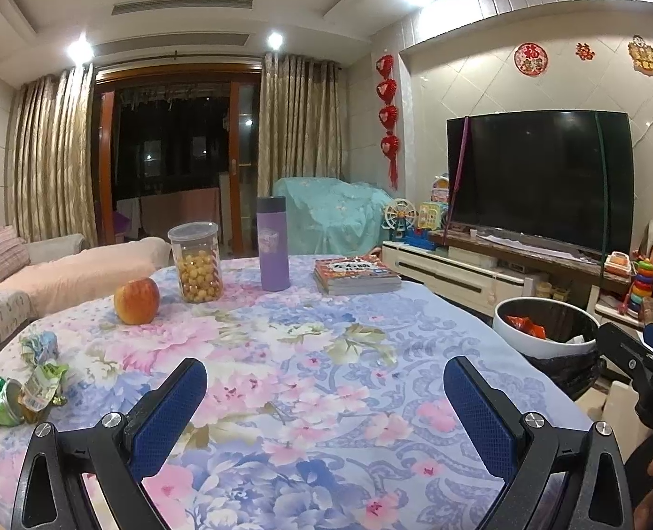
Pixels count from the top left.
Quick one: depth of the purple flask seen at (272, 250)?
Answer: Approximately 57.2 cm
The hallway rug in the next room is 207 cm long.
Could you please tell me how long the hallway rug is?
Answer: The hallway rug is 207 cm long.
Which one's nearer, the spot at (555, 306) or the spot at (122, 403)?
Answer: The spot at (122, 403)
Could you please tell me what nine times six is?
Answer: Nine times six is 54.
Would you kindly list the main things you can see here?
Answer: I can see an apple, a clear jar of round yellow items, a purple flask, a stack of magazines or books, a trash bin, a television, curtains and a table with a floral cloth.
Identify the one closer to the camera: the spot at (89, 241) or the spot at (213, 111).
Answer: The spot at (89, 241)
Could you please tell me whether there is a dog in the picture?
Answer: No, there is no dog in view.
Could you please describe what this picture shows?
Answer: A robot gripper with two dark, blue-padded fingers faces a table with a floral tablecloth in a living room with curtains and a wall-mounted decoration or two.
Now find how far the spot at (285, 230) is from the purple flask seen at (272, 250).
Answer: Approximately 5.1 cm
